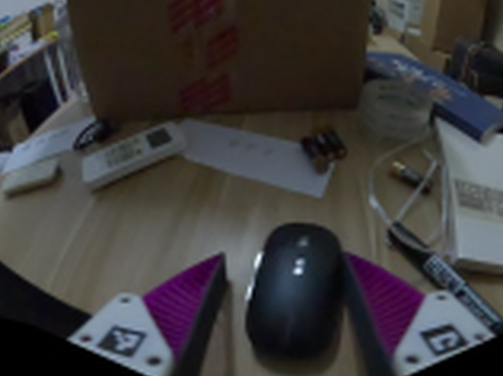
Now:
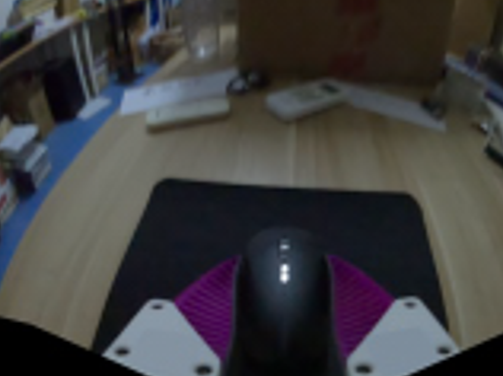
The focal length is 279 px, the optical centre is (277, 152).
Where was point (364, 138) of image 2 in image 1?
[160, 219]
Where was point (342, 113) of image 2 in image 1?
[162, 173]
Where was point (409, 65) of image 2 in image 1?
[300, 83]
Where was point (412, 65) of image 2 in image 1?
[305, 82]
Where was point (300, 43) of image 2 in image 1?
[141, 78]
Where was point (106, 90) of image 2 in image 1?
hidden
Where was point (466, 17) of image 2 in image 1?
[452, 8]
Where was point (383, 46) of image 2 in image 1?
[250, 62]
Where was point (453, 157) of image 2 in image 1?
hidden
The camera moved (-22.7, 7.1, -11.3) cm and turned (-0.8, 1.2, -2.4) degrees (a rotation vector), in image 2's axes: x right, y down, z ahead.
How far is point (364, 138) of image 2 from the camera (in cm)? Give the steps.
Same point in image 1: (160, 219)
Lens distortion: too large to triangulate
Estimated depth: about 34.8 cm
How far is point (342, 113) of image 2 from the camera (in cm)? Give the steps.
Same point in image 1: (162, 173)
Lens distortion: too large to triangulate
Estimated depth: about 39.8 cm
